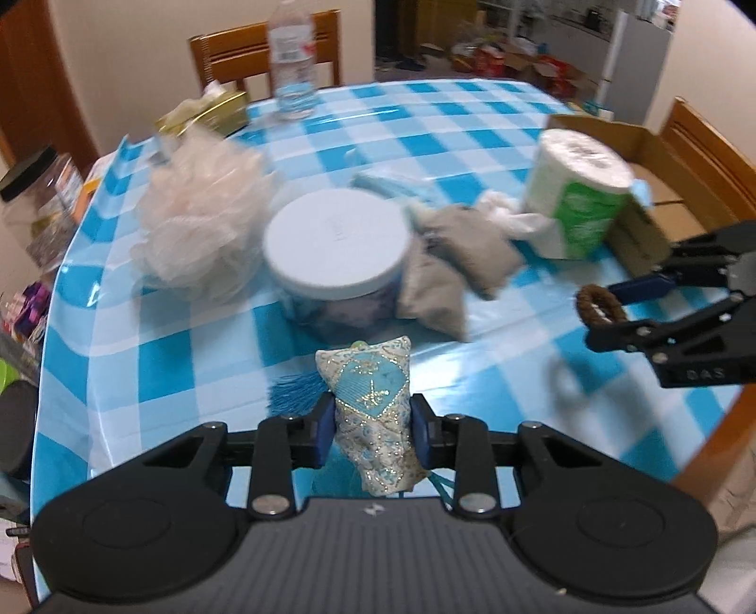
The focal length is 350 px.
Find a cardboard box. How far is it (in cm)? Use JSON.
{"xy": [639, 237], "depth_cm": 27.5}
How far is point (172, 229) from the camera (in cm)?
20.5
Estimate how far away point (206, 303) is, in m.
0.278
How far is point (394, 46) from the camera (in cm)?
300.7
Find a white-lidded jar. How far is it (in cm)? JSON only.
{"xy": [334, 248], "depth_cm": 21.7}
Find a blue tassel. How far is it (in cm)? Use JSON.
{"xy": [292, 395], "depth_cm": 23.3}
